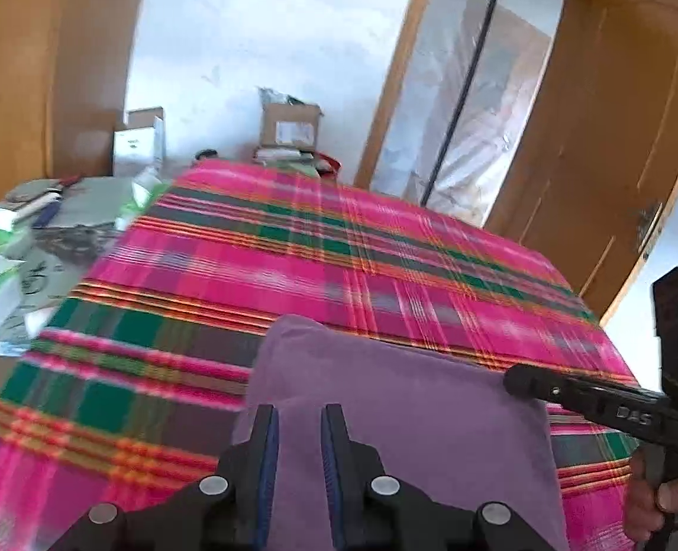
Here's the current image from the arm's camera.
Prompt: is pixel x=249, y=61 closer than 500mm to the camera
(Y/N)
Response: N

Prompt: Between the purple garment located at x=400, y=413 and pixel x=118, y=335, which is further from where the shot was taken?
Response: pixel x=118, y=335

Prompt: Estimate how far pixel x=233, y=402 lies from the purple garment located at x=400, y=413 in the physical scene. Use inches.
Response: 4.3in

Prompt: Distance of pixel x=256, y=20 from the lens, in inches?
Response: 41.3in

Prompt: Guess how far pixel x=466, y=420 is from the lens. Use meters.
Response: 0.207m

